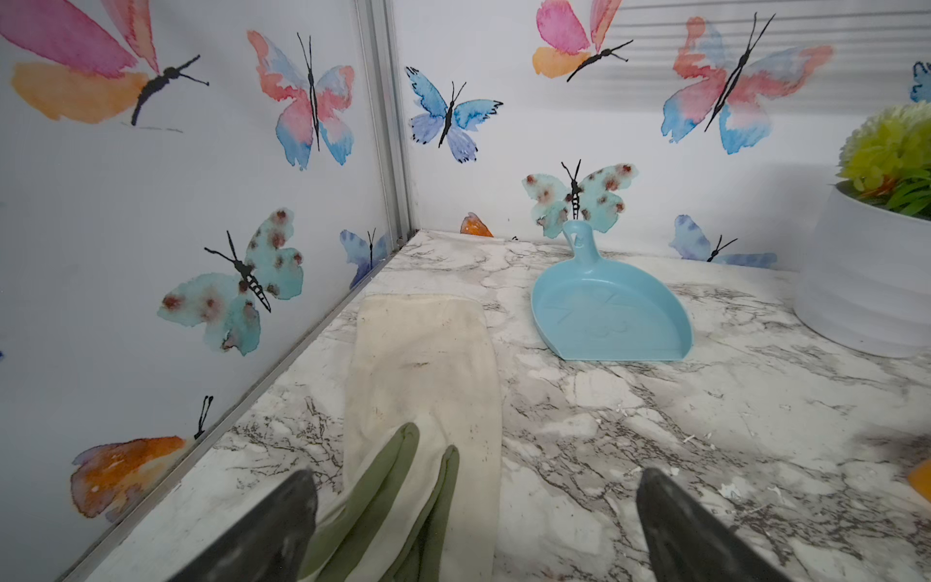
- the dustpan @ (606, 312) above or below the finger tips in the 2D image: Above.
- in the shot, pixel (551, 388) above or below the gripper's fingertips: Above.
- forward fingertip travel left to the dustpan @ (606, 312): 23.0 cm.
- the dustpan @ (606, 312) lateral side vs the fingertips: Right.
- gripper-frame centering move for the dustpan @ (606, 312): Right: 14.0 cm; down: 7.7 cm.
